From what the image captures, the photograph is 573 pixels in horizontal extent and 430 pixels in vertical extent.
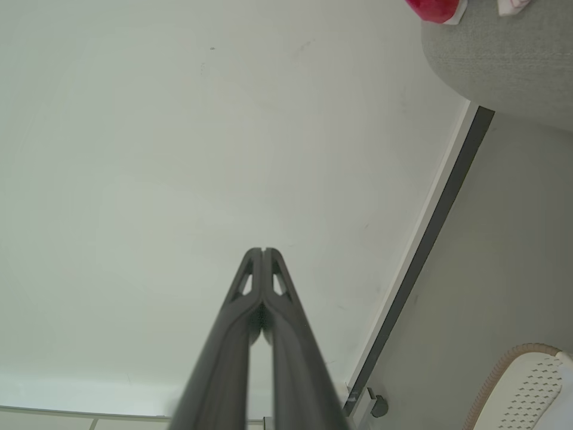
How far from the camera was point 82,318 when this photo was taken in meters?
0.776

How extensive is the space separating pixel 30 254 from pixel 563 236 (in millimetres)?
1105

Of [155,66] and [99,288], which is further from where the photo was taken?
[99,288]

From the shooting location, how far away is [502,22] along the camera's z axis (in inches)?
9.29

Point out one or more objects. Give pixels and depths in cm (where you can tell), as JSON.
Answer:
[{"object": "red clothing", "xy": [431, 9]}, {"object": "seat", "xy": [542, 72], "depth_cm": 23.1}]

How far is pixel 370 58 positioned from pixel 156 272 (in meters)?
0.685

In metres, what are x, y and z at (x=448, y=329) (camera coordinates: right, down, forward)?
(0.385, 0.274, 0.692)

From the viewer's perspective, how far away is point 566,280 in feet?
1.505

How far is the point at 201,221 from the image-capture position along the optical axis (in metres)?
0.684

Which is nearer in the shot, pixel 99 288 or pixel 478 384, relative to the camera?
pixel 478 384

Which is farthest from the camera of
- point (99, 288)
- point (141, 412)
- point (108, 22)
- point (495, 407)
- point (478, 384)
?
point (141, 412)

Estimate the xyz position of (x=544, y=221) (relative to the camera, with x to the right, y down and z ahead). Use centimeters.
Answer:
(43.9, 1.2, 50.9)

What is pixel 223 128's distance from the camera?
0.595m

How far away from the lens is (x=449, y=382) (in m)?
0.660

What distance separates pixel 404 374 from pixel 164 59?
0.983m

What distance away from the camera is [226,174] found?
639 millimetres

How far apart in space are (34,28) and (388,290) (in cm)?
97.7

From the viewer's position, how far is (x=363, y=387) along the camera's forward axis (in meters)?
1.028
